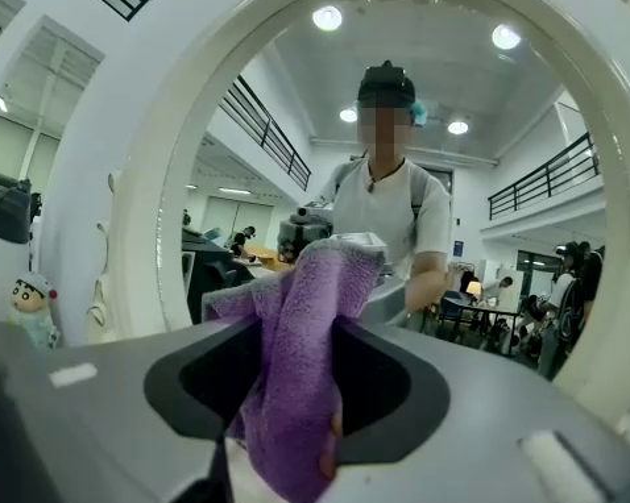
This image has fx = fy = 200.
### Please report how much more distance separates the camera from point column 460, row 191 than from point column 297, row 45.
About 2.61 meters further away.

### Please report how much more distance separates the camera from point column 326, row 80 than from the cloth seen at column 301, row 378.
About 3.46 meters further away.

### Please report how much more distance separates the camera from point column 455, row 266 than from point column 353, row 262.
About 4.88 meters further away.

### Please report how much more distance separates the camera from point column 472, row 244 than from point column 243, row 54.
About 4.98 meters further away.

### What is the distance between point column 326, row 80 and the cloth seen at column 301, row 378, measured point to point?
approx 5.23 meters

